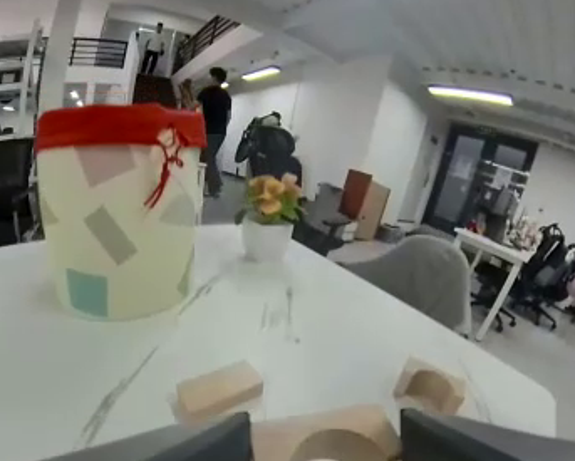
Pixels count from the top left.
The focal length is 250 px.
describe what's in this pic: A gripper's view of a white table with wooden blocks, a pale container with a red fabric rim and a small potted flower, with an office and a few people in the background.
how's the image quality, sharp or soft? a bit soft and low-res
The rectangular block at (218, 389) and the point at (233, 240): which of them is farther from the lens? The point at (233, 240)
Need depth of the small flower pot at (267, 218) from the camera. (in cm) 43 cm
From where this photo was taken, how far away is the point at (321, 163)? (in cm) 428 cm
Please tell me the depth of the red-rimmed container at (113, 212) as seen from the camera. (in cm) 21 cm
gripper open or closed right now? open
